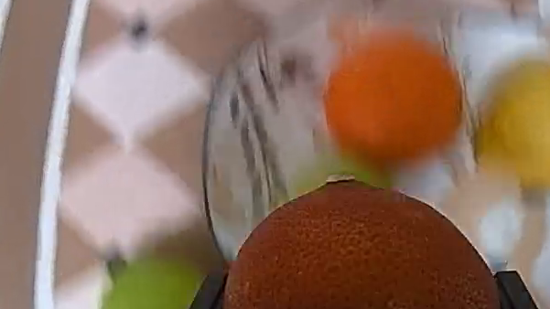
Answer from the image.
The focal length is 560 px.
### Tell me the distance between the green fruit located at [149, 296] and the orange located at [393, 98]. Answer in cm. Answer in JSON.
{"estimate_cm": 13.2}

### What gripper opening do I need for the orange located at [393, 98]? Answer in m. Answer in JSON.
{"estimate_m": 0.061}

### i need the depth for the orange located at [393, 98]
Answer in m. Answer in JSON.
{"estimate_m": 0.238}

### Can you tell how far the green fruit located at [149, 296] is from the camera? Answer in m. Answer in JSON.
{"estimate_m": 0.213}

